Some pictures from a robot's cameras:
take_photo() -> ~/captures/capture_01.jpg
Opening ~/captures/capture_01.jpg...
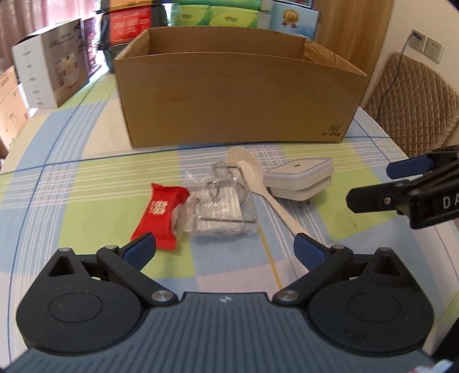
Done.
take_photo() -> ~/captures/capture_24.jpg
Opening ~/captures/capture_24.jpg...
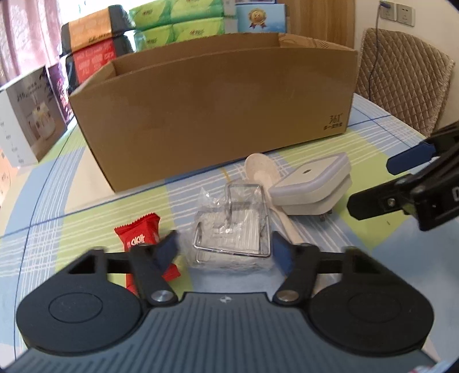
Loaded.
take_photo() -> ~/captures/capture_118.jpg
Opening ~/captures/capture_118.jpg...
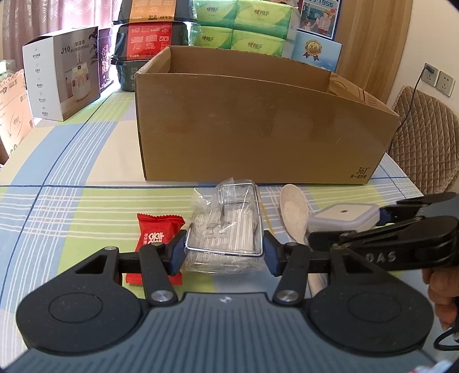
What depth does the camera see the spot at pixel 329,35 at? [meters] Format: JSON {"estimate_m": 0.436}
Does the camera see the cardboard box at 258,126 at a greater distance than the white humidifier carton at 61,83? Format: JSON {"estimate": false}
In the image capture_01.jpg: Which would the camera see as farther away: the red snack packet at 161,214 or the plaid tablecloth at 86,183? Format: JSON {"estimate": "plaid tablecloth"}
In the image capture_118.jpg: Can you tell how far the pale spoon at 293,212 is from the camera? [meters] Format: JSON {"estimate_m": 0.236}
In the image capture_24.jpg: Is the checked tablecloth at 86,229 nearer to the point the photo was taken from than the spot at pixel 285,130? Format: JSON {"estimate": true}
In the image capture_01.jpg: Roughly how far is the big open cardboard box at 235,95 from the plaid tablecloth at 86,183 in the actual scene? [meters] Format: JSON {"estimate_m": 0.215}
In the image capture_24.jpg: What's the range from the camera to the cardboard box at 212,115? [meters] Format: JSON {"estimate_m": 0.207}
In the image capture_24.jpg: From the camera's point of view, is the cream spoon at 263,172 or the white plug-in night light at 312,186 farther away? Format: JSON {"estimate": "cream spoon"}
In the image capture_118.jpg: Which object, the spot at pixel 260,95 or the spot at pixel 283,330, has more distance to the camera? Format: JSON {"estimate": "spot at pixel 260,95"}
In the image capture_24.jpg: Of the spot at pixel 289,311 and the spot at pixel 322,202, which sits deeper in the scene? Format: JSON {"estimate": "spot at pixel 322,202"}
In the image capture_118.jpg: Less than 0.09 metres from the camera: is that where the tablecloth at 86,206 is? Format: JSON {"estimate": false}
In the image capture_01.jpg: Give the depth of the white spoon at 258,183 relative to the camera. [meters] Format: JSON {"estimate_m": 0.250}
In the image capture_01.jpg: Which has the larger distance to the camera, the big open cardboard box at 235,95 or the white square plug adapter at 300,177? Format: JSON {"estimate": "big open cardboard box"}
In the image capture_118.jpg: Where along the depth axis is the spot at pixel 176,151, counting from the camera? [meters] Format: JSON {"estimate_m": 0.219}
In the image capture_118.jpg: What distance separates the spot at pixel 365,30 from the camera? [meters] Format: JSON {"estimate_m": 0.515}
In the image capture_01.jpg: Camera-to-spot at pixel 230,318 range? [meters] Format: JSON {"estimate_m": 0.050}
